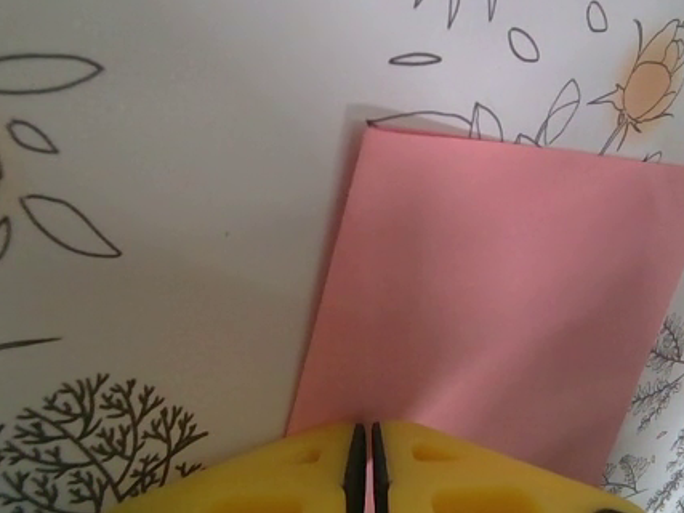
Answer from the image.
[request] Quick one: how much further out is point x=393, y=340 than point x=210, y=215?
[reply] About 2.3 cm.
[request] What depth would a depth sensor at the camera report for point x=487, y=206?
[reply] Maybe 9.0 cm.
[request] distance camera point x=454, y=88
[reply] It's roughly 7.9 cm from the lens.
[request] Estimate how far from the lens point x=332, y=271 is.
[reply] Maybe 8.0 cm.
[request] Which is the closer of the two, point x=324, y=364 or point x=679, y=157?
[reply] Should be point x=324, y=364.
[request] How far would I have to move to get from point x=332, y=271 to point x=454, y=88 in a straight line?
[reply] 2.8 cm
